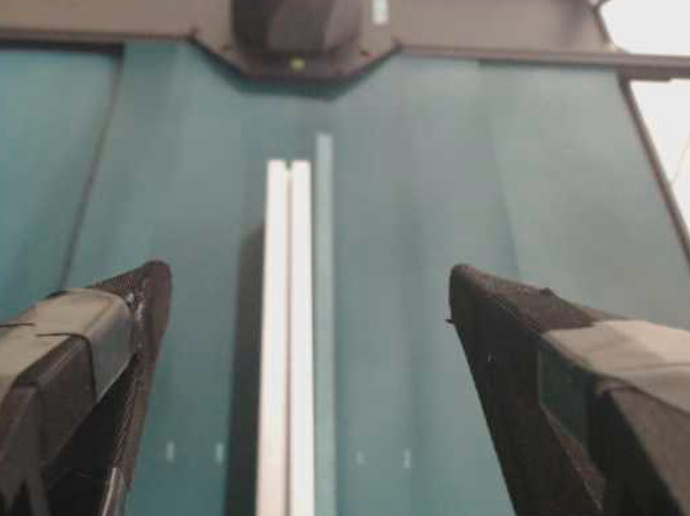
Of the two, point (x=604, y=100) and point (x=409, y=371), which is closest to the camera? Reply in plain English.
For point (x=604, y=100) versus point (x=409, y=371), closer to the camera is point (x=409, y=371).
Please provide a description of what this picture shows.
Two dark gripper fingers wrapped with pale tape are open above a teal surface, on which a pale, grooved bar lies near a dark frame.
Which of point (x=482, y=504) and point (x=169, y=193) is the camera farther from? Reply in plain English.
Between point (x=169, y=193) and point (x=482, y=504), the one that lies farther from the camera is point (x=169, y=193).
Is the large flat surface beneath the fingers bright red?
No, it is teal.
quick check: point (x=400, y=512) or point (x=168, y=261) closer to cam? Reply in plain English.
In the comparison between point (x=400, y=512) and point (x=168, y=261), the closer to the camera is point (x=400, y=512).
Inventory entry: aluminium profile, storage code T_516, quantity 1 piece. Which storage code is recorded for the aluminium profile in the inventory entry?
The recorded storage code is T_516.
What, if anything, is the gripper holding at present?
The gripper is not holding anything between its fingers.
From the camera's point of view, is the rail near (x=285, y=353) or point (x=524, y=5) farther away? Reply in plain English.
Of point (x=524, y=5) and the rail near (x=285, y=353), the more distant from the viewpoint is point (x=524, y=5).
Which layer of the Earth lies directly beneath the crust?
The mantle.
